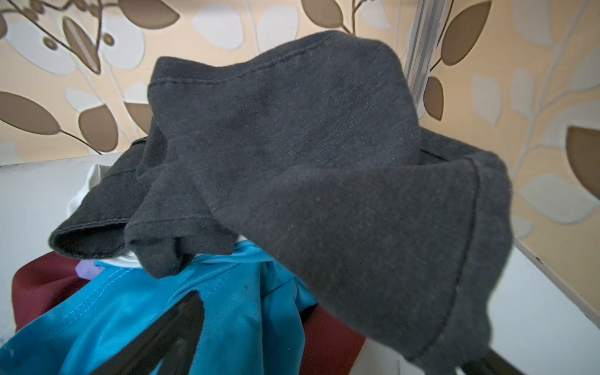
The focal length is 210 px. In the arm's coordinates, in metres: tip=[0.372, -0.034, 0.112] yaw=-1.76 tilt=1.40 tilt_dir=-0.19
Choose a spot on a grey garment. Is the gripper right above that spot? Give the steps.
Grey garment: at (290, 152)
Going straight down, the gripper lands at: (307, 352)
Offset right in the image: about -0.006 m
Offset up in the image: about 0.058 m
Image right, in the arm's axes = (cos(yaw), sin(yaw)) = (cos(-1.76), sin(-1.76)) = (-0.188, -0.982)
Image up, in the arm's axes = (-sin(yaw), cos(yaw)) = (0.982, -0.188)
Move = offset right * image right + offset up * image up = -0.006 * (-0.188, -0.982) + 0.058 * (0.982, -0.188) = (0.058, -0.005) m
New position = tip + move = (0.372, -0.034) + (0.058, -0.005) = (0.430, -0.039) m
Distance to move = sqrt(0.058^2 + (-0.005)^2) = 0.058 m
Lined up (within 0.02 m)? 0.058 >= 0.02, so no
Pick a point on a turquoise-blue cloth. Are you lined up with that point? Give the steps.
Turquoise-blue cloth: at (253, 294)
Going straight down, the gripper lands at: (307, 352)
Offset right in the image: about -0.034 m
Offset up in the image: about 0.024 m
Image right, in the arm's axes = (cos(yaw), sin(yaw)) = (cos(-1.76), sin(-1.76)) = (-0.188, -0.982)
Image up, in the arm's axes = (-sin(yaw), cos(yaw)) = (0.982, -0.188)
Move = offset right * image right + offset up * image up = -0.034 * (-0.188, -0.982) + 0.024 * (0.982, -0.188) = (0.030, 0.029) m
New position = tip + move = (0.372, -0.034) + (0.030, 0.029) = (0.402, -0.005) m
Distance to move = sqrt(0.030^2 + 0.029^2) = 0.042 m
Lined up (within 0.02 m)? 0.042 >= 0.02, so no
